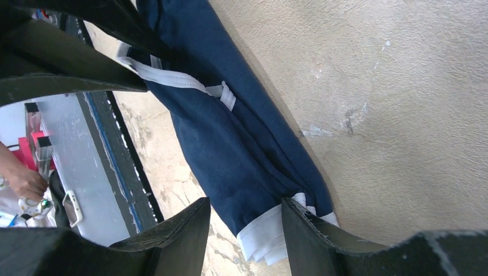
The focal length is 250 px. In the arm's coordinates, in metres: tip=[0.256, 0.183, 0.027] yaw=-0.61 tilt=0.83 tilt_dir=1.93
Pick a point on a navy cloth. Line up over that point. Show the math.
Navy cloth: pixel (251, 164)
Going straight down, the gripper lands at: (250, 199)
Offset right in the picture ≈ 0.000 m
Offset up in the picture ≈ 0.022 m
Picture right, in the arm's axes = (cos(yaw), sin(yaw)) = (cos(-0.61), sin(-0.61)) = (0.820, -0.573)
Picture up, in the arm's axes = (-sin(yaw), cos(yaw)) = (0.573, 0.820)
Move = offset right × picture right + offset up × picture up = 0.000 × (0.820, -0.573) + 0.022 × (0.573, 0.820) = (0.013, 0.018) m
New position = tip + move = (0.256, 0.183) + (0.013, 0.018) = (0.269, 0.201) m
Distance to move = √(0.013² + 0.018²) = 0.022 m
Lined up before moving (within 0.02 m)? 0.022 ≥ 0.02, so no
